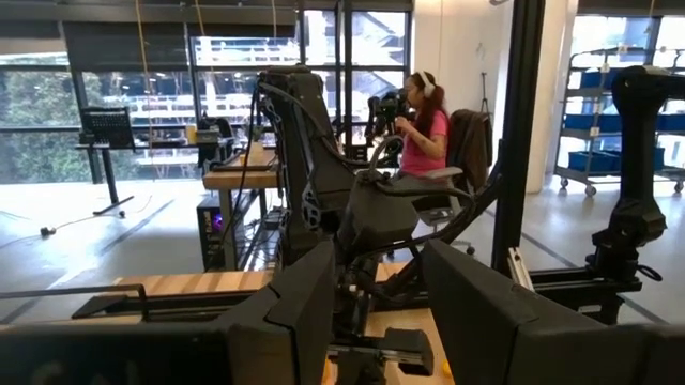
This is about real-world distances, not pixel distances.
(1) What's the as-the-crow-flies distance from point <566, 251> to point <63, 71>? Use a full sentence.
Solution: From point <566, 251> to point <63, 71> it is 5.16 meters.
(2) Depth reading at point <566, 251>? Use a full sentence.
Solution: The range from the camera to point <566, 251> is 2.67 meters.
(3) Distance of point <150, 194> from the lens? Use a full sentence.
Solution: Looking through the camera, point <150, 194> is about 3.87 meters away.
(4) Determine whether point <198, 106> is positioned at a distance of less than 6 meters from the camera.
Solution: Yes
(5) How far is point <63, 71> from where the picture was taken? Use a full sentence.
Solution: The depth of point <63, 71> is 3.68 meters.
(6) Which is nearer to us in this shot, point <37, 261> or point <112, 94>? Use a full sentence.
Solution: For point <37, 261> versus point <112, 94>, closer to the camera is point <37, 261>.
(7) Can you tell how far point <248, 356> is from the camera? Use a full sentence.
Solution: From the look of it, point <248, 356> is 0.04 meters from the camera.
